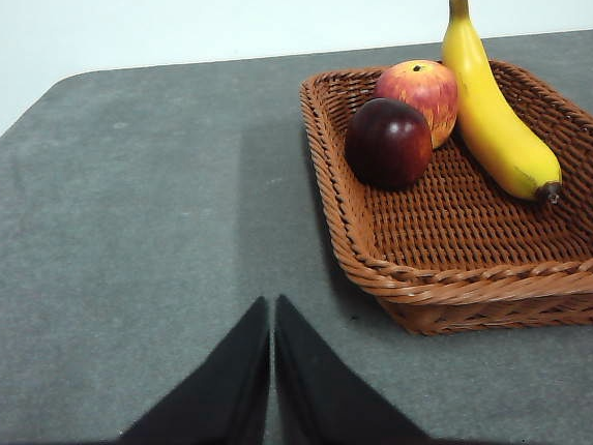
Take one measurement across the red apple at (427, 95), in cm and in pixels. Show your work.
True size ≈ 6.8 cm
Opposite edges: (393, 66), (456, 121)
Size in the image = sqrt((456 - 393)^2 + (121 - 66)^2) = 84 px
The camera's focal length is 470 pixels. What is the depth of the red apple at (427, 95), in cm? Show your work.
Distance = focal length * true size / size in the image = 470 * 6.8 / 84 = 38.0 cm
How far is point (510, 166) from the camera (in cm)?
31.9
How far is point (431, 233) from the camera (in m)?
0.314
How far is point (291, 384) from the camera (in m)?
0.091
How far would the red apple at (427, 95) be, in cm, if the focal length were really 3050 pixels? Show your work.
Distance = focal length * true size / size in the image = 3050 * 6.8 / 84 = 246.9 cm
